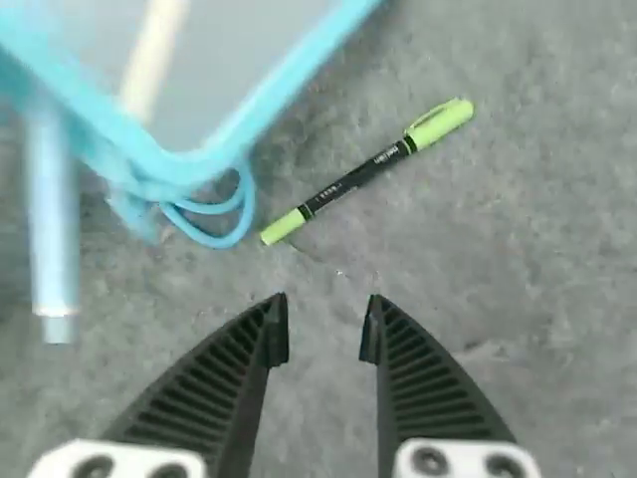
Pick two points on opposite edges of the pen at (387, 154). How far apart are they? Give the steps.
Real size: about 14.3 cm
Opposite edges: (261, 236), (468, 102)
Size in the image = sqrt((468 - 261)^2 + (236 - 102)^2) = 247 px
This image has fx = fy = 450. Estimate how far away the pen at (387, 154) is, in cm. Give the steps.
Distance from the camera = focal length * real size / size in the image = 450 * 14.3 / 247 = 26.1 cm
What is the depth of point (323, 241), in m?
0.26
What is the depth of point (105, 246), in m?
0.25
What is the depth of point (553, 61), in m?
0.28
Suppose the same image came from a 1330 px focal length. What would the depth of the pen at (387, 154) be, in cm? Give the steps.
Distance from the camera = focal length * real size / size in the image = 1330 * 14.3 / 247 = 77.0 cm
